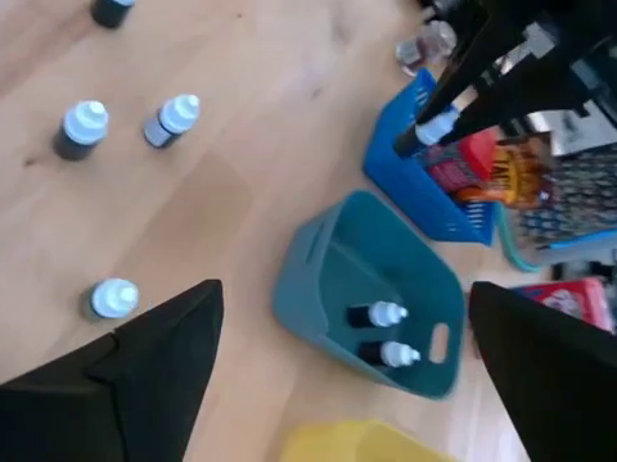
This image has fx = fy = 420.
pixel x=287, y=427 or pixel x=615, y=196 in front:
pixel x=287, y=427
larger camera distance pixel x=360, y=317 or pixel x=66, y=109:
pixel x=360, y=317
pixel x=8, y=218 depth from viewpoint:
7.8 inches
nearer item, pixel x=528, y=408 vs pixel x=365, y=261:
pixel x=528, y=408
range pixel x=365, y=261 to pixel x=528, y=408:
10.6 inches
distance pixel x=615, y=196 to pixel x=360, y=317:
14.5 inches
